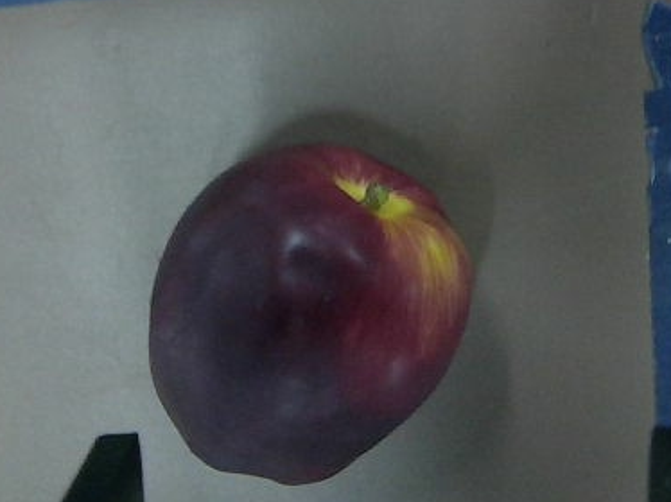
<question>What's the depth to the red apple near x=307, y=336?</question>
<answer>Approx. 19.0 cm</answer>
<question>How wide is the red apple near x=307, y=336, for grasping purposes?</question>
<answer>Approx. 8.7 cm</answer>
